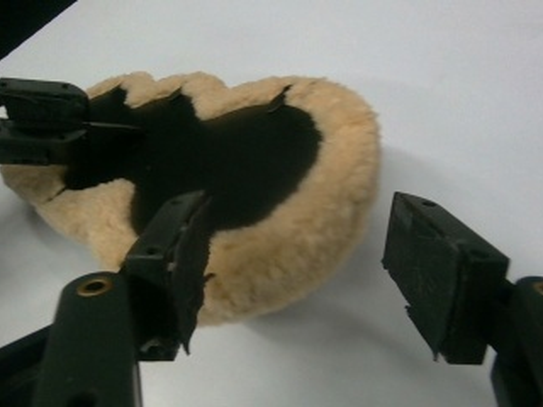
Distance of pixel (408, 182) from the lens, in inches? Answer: 8.3 inches.
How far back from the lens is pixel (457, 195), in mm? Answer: 199 millimetres.
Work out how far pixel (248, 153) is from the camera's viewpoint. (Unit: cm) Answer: 16.8 centimetres.
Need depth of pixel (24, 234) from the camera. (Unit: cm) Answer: 27.0 centimetres.
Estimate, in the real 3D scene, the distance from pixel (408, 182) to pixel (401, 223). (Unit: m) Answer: 0.125 metres.
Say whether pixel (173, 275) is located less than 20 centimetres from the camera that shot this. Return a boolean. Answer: True
